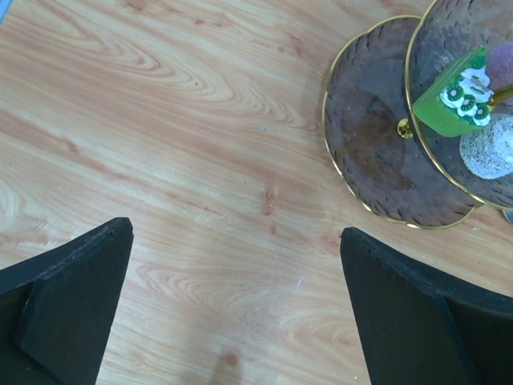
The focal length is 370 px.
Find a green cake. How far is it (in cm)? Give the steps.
Pixel: (450, 107)
Opposite edges: (442, 73), (489, 120)
Apparent span = √((489 - 442)² + (120 - 73)²) = 66 px
Physical span ≈ 5.1 cm
Distance = focal length × physical span / apparent span = 370 × 5.1 / 66 = 28.6 cm
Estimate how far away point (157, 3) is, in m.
0.391
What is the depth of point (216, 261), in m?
0.383
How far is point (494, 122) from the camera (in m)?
0.290
